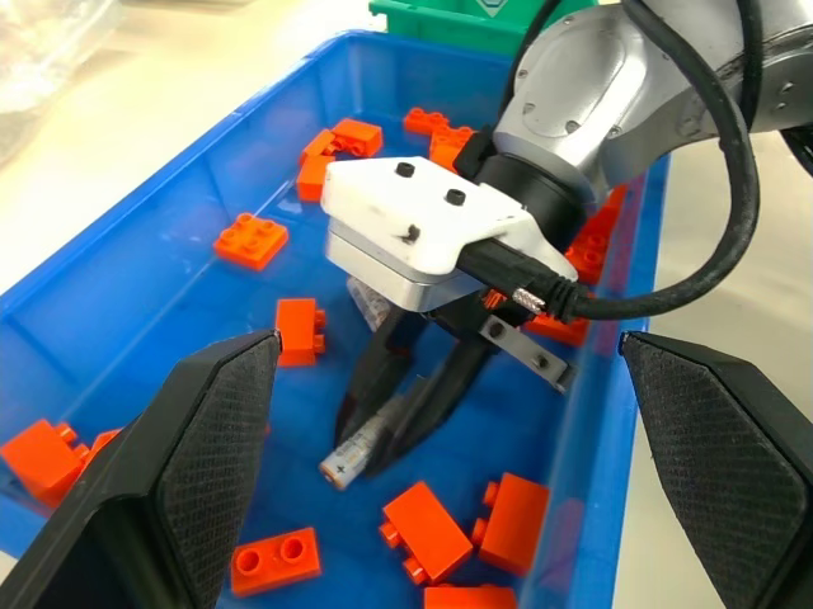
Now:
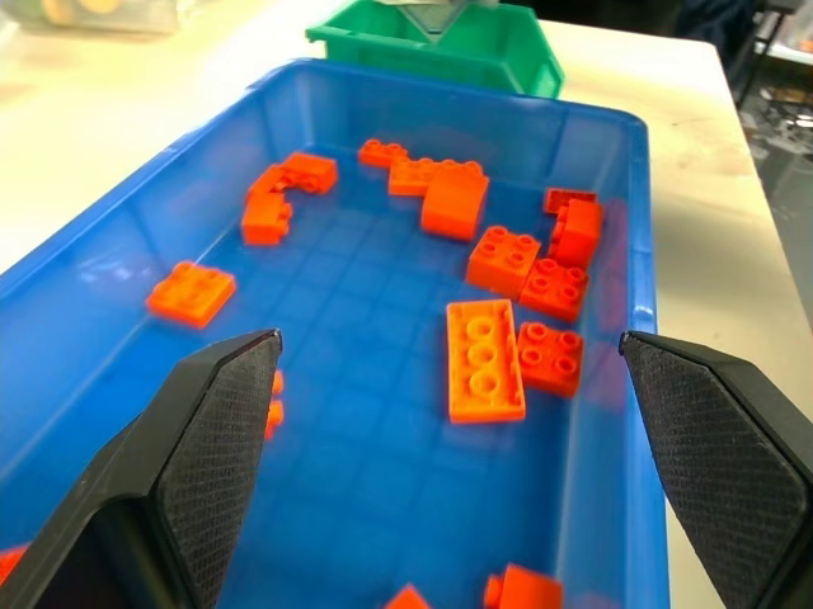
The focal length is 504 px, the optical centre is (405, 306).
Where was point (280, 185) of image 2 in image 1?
[330, 148]
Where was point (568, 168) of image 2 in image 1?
hidden
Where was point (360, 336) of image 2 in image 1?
hidden
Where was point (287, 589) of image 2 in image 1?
[322, 480]
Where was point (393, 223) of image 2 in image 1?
hidden
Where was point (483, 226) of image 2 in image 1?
hidden
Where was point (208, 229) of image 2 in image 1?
[267, 185]
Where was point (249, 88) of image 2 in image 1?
[305, 58]
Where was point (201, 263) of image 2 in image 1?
[260, 215]
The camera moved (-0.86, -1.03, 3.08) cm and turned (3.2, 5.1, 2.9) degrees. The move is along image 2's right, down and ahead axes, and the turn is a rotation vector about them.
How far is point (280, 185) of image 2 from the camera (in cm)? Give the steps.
Match in image 1: (330, 148)
Lens distortion: small
Without the rotation = (330, 148) rotated by (-3.2, -5.1, -2.9) degrees = (278, 181)
Shift in y = 181 - 185 = -4 px, too small to triangulate
Depth ≈ 30.3 cm
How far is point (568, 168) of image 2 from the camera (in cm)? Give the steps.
Match in image 1: hidden, so can't triangulate
Depth ≈ 31.8 cm
